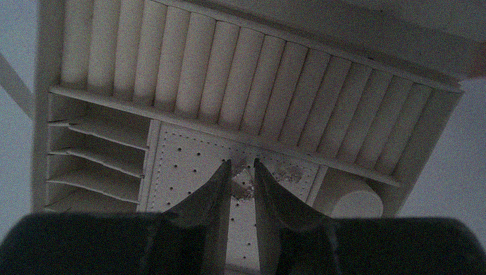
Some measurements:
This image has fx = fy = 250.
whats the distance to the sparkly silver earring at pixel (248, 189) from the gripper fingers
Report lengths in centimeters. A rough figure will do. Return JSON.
{"value_cm": 2}
